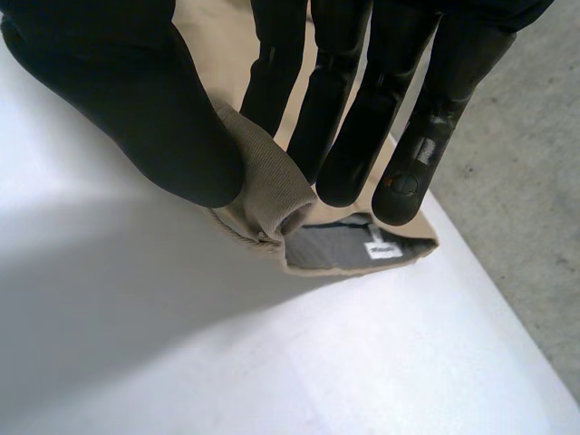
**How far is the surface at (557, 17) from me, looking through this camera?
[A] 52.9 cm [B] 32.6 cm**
A

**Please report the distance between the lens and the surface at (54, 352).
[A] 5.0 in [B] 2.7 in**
A

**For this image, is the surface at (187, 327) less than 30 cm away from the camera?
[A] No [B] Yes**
B

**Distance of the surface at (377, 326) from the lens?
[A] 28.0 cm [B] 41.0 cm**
A

